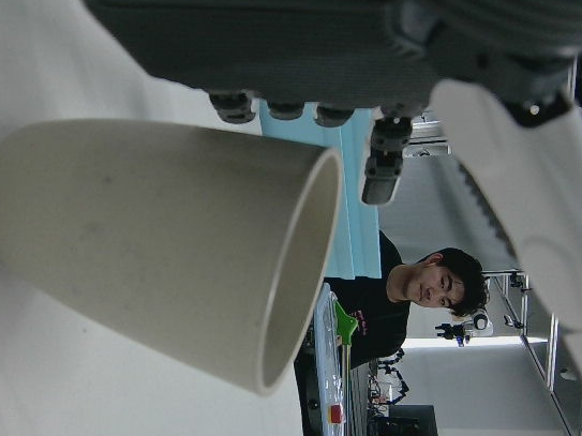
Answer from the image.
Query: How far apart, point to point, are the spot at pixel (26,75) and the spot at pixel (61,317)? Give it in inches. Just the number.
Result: 3.9
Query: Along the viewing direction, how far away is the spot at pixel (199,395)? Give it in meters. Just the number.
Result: 0.340
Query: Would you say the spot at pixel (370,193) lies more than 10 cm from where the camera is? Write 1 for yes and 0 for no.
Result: 1
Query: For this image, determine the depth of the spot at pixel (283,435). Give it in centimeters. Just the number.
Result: 57.2
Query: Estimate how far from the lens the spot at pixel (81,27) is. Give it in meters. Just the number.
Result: 0.231
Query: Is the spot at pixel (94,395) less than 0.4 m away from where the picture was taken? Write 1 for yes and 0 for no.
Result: 1
